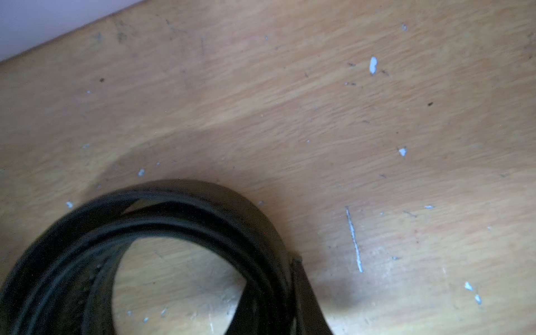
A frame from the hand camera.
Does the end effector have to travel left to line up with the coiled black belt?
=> Yes
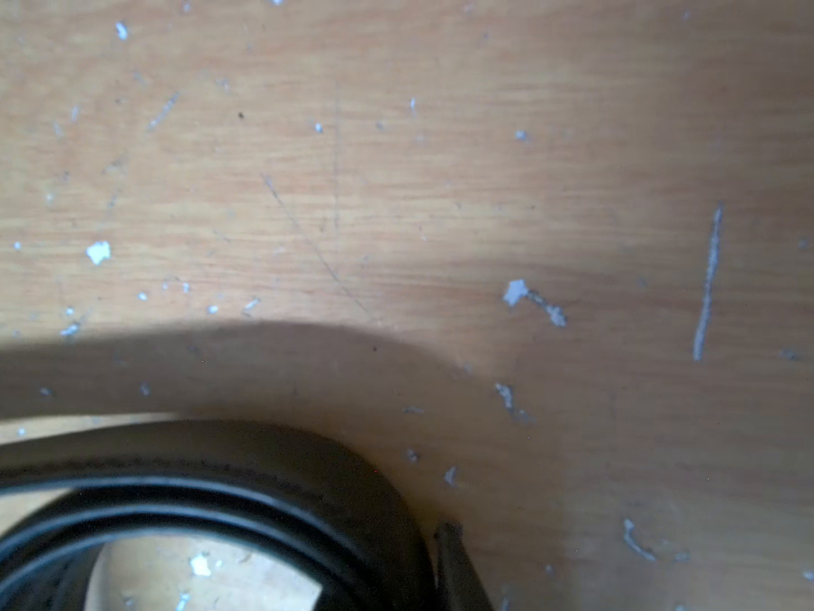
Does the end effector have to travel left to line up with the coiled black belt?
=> Yes
